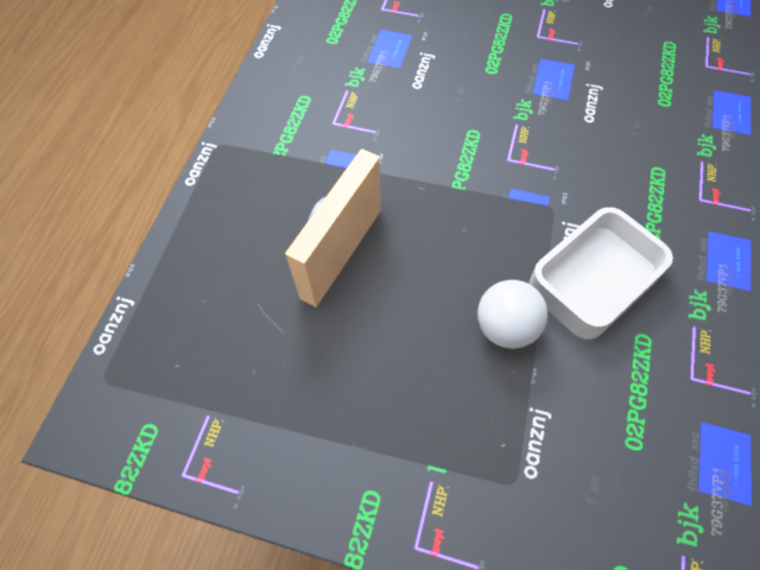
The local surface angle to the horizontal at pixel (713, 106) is 0°.
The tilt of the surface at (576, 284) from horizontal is 0°.
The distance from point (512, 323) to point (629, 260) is 7 in.
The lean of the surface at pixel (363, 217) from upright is 0°.
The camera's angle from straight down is 28°.
